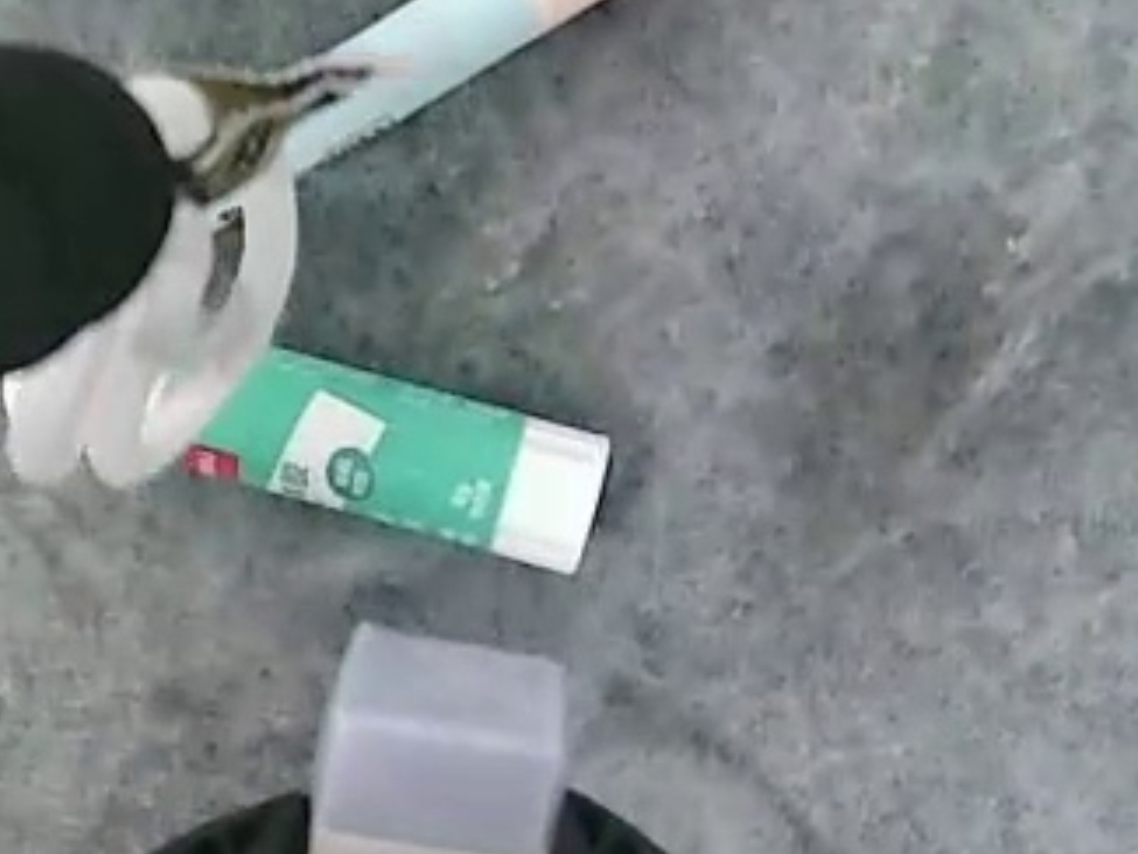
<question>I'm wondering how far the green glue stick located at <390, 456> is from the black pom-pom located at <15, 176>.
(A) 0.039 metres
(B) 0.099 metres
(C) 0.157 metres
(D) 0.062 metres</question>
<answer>B</answer>
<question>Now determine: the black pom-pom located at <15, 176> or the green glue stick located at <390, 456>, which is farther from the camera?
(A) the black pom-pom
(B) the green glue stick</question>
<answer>B</answer>
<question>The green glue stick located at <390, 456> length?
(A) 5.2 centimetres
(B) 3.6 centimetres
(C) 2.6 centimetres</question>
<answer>A</answer>
